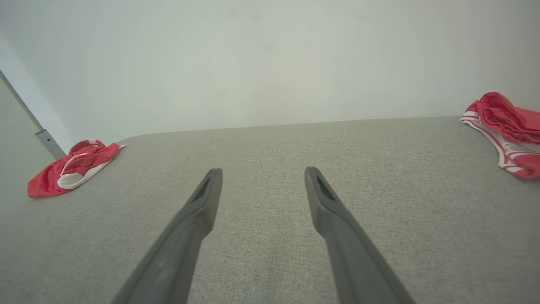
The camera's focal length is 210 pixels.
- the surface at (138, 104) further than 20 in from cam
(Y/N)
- Y.
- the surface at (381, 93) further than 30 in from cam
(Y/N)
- N.
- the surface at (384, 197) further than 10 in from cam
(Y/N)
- N.
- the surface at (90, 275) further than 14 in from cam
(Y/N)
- N.
